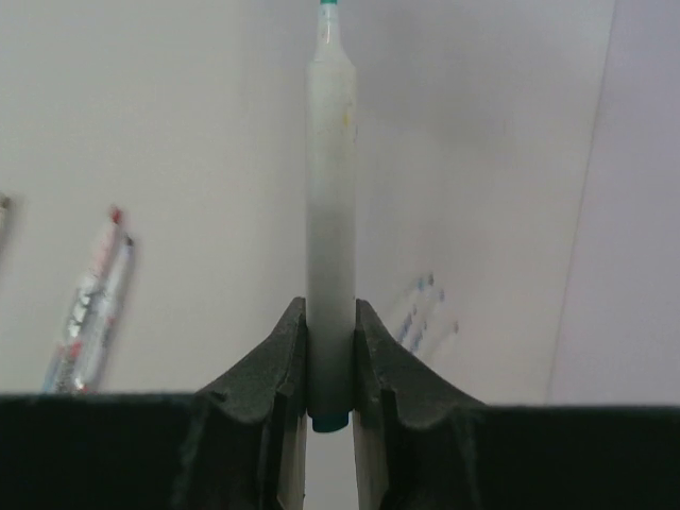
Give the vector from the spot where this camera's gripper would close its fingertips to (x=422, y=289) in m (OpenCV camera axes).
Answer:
(0.071, 0.012, 0.233)

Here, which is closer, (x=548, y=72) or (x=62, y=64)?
(x=62, y=64)

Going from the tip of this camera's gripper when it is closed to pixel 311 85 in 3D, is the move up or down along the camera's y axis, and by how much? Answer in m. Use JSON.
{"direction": "up", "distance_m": 0.057}

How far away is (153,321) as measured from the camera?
0.828ft

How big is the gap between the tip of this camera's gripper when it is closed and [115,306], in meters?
0.143

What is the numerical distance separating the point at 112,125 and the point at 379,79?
184 millimetres

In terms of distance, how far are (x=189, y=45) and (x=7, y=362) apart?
0.183 metres

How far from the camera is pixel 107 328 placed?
0.235 m

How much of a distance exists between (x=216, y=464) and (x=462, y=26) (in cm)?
40.7

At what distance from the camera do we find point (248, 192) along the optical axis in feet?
0.908

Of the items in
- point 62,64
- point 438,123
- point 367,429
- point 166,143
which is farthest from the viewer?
point 438,123

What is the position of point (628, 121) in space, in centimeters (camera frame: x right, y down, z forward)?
(31.8, -14.7, 50.2)

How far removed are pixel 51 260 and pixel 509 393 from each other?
451 millimetres

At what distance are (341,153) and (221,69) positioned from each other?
0.591 feet

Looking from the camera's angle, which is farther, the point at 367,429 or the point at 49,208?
the point at 49,208

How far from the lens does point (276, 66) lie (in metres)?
0.277

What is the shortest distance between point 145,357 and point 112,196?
9.0 cm

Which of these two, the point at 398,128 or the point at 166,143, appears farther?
the point at 398,128

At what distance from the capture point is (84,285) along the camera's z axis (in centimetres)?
22.6

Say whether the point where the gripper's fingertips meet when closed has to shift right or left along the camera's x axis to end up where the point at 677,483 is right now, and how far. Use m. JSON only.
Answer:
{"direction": "right", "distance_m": 0.025}

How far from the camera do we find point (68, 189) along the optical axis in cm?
21.9

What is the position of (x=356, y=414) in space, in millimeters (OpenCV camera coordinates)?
(4, 38, 109)

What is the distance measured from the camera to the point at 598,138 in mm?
526

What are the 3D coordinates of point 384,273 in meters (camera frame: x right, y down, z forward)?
(0.034, 0.014, 0.356)

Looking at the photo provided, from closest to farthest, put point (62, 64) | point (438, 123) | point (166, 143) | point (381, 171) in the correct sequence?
point (62, 64) → point (166, 143) → point (381, 171) → point (438, 123)

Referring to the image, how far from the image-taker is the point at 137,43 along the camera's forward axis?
0.228m

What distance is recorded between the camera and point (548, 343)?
21.01 inches
